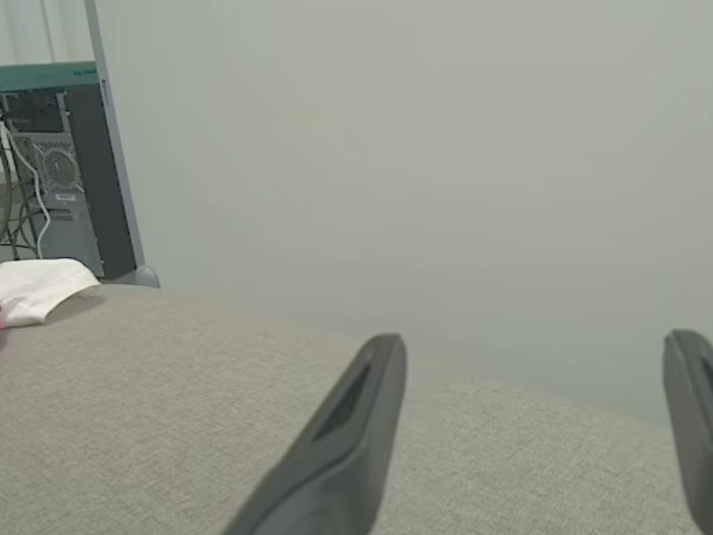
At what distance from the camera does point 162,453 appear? 304 millimeters
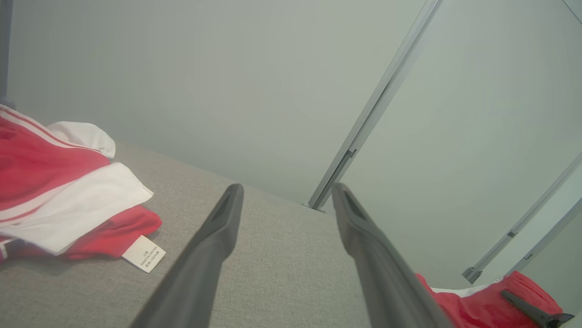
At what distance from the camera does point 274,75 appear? 633 millimeters
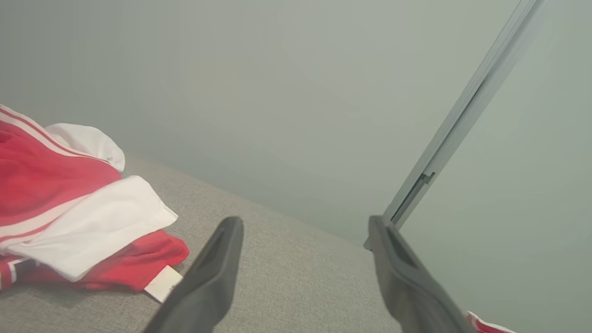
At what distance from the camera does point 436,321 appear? 61 millimeters
